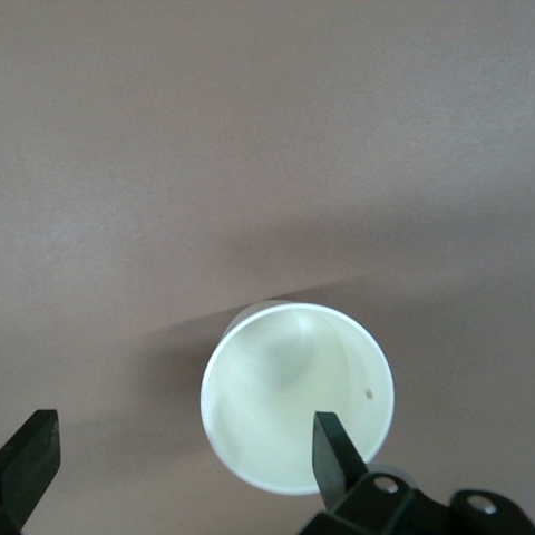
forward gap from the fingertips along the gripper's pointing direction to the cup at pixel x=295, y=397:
8.0 cm
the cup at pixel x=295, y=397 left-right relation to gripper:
right
